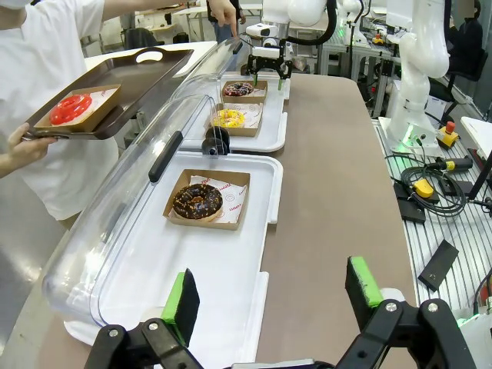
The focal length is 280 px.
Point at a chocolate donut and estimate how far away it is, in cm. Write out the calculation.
Position in the image: (198, 201)
Edge pixels: (174, 199), (221, 205)
Size in pixels = sqrt((221 - 174)**2 + (205 - 199)**2) = 47 px
Actual size ~ 9.1 cm
Depth = focal length * actual size / size in pixels = 280 * 9.1 / 47 = 54.2 cm
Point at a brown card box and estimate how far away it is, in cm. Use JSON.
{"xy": [236, 178], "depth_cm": 56.1}
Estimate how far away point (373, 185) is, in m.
0.565
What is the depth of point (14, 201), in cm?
181.2
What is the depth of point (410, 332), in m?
0.082
